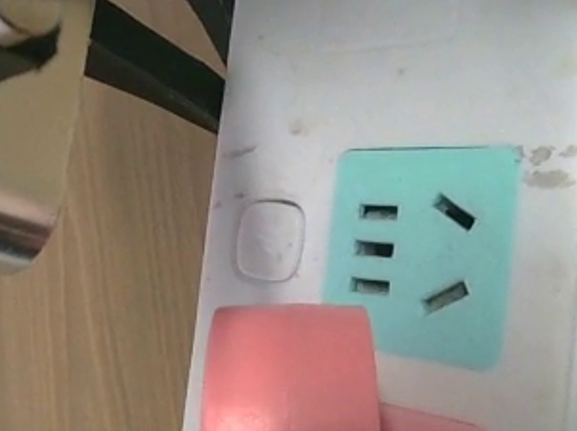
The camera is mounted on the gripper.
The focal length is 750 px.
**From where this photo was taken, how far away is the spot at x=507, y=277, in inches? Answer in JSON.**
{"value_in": 4.3}

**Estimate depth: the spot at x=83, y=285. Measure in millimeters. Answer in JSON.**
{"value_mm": 231}

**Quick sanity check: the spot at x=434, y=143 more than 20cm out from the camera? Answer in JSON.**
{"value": false}

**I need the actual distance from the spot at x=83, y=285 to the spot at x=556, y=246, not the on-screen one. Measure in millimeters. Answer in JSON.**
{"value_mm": 162}

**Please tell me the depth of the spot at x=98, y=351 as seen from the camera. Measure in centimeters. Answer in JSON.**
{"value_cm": 22.2}

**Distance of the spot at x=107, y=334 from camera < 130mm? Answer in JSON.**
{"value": false}

